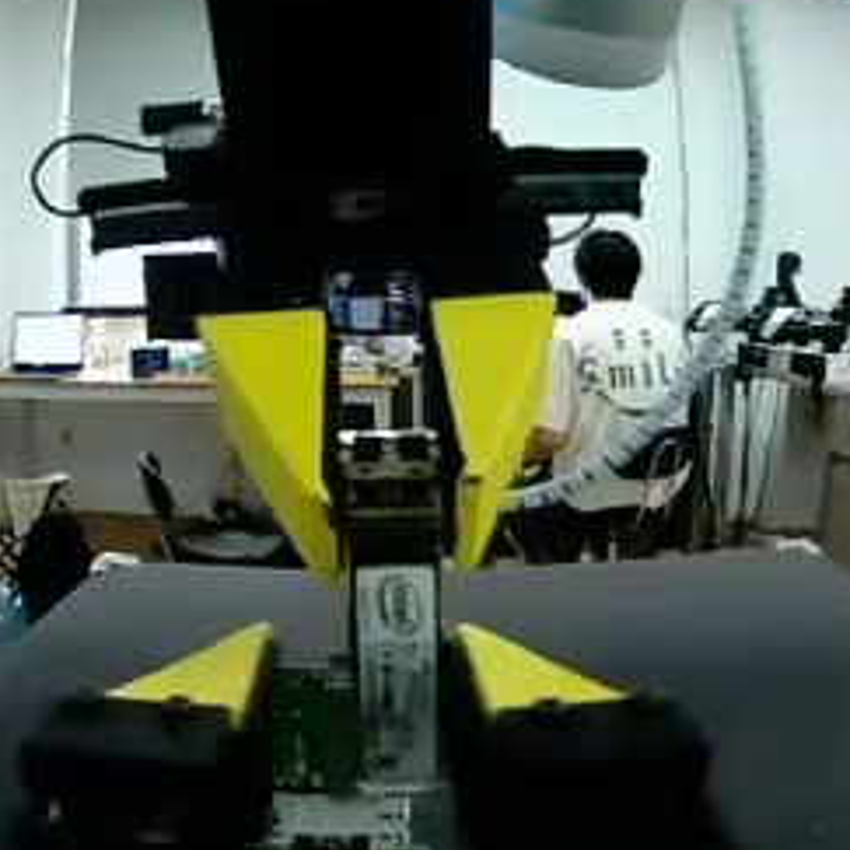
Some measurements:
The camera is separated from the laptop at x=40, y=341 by 261.1 cm.
